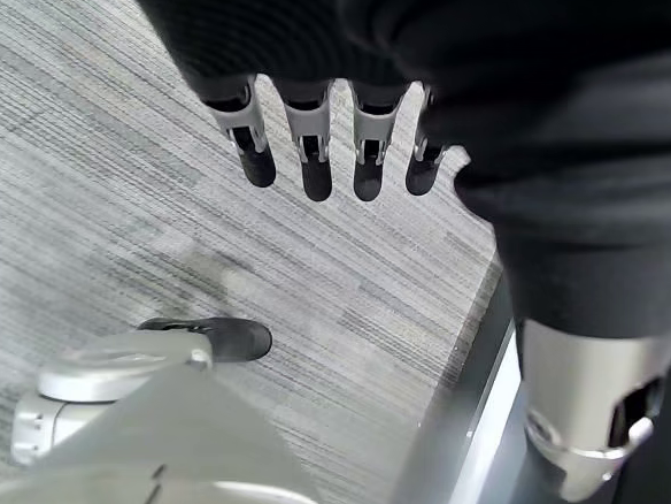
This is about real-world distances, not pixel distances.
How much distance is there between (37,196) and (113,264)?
4.88 inches

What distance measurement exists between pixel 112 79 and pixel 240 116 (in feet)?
1.703

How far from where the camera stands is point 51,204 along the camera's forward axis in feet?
1.624

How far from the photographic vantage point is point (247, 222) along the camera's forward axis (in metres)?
0.557

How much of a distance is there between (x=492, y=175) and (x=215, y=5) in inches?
2.23

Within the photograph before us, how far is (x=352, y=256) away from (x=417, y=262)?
121mm

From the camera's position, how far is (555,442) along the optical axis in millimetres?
77

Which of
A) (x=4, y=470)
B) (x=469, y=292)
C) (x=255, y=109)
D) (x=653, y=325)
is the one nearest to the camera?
(x=653, y=325)

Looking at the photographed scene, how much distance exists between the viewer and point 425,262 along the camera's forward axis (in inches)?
24.64

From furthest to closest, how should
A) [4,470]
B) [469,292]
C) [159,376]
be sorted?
[469,292] → [4,470] → [159,376]

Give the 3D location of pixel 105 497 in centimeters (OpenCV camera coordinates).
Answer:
(-5.9, 6.4, 9.4)

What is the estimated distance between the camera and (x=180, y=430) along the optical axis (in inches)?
5.37

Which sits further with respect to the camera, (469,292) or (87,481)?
(469,292)

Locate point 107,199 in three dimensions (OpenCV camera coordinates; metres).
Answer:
(-0.309, -0.070, 0.511)

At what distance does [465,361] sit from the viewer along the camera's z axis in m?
0.627

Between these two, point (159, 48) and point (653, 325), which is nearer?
point (653, 325)

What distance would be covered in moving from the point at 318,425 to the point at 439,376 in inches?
8.70

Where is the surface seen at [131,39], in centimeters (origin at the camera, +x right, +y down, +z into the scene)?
(-28.7, -29.9, 53.6)

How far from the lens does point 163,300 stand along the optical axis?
1.697 feet

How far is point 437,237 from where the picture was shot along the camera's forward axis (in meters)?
0.637

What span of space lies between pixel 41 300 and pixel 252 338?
10.54 inches

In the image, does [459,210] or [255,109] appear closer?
[255,109]

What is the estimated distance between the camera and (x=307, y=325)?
564 mm
